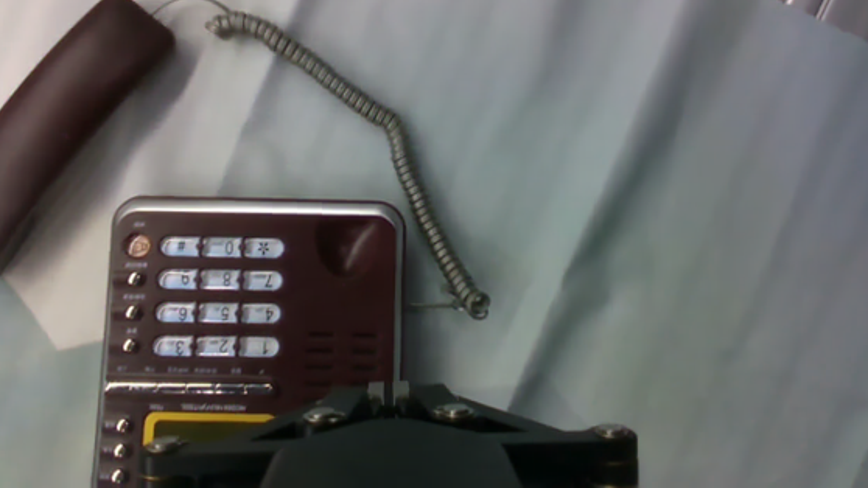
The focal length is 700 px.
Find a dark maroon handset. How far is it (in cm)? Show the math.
Position in the image: (119, 42)
Opposite edges: (2, 108), (68, 159)
Span in the image = √((68 − 2)² + (159 − 108)²) = 83 px
True span ≈ 4.5 cm
Distance = focal length × true span / span in the image = 700 × 4.5 / 83 = 38.0 cm
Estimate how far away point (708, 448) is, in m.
0.424
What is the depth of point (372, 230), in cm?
39.1
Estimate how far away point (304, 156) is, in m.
0.418
